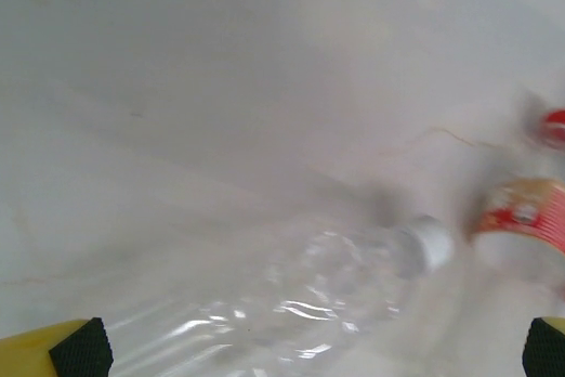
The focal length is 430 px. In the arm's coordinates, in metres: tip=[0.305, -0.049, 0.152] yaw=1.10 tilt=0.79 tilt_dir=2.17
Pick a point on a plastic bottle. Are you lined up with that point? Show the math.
Plastic bottle: pixel (196, 372)
Spot straight below the gripper: (193, 306)
Gap right in the image ≈ 0.003 m
Gap up in the image ≈ -0.032 m
Image right, in the arm's axes = (cos(yaw), sin(yaw)) = (cos(1.10), sin(1.10)) = (0.454, 0.891)
Image up, in the arm's axes = (-sin(yaw), cos(yaw)) = (-0.891, 0.454)
Move = gap right · image right + gap up · image up = 0.003 · (0.454, 0.891) + (-0.032) · (-0.891, 0.454) = (0.030, -0.012) m
Target = tip + move = (0.305, -0.049) + (0.030, -0.012) = (0.335, -0.061) m
Length of the move = √(0.030² + (-0.012)²) = 0.032 m
Lined up (within 0.02 m)? 0.032 ≥ 0.02, so no
